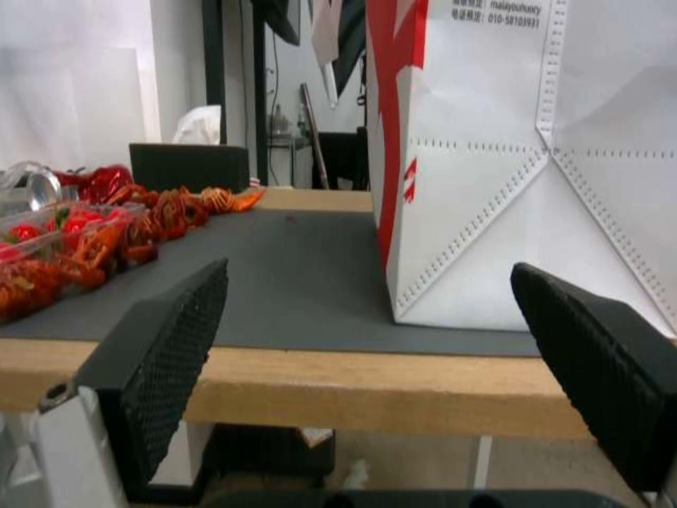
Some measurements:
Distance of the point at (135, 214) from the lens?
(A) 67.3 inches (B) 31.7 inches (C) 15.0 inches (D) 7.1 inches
(C)
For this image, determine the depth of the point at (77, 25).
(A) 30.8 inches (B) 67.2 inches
(A)
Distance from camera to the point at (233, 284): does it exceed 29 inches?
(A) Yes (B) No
(B)
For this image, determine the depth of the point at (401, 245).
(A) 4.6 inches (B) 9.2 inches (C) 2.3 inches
(B)
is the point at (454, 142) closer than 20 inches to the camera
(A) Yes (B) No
(A)
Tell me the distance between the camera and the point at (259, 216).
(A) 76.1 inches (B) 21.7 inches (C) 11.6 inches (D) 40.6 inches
(B)
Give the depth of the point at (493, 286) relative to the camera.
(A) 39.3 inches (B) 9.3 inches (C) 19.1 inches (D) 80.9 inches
(B)
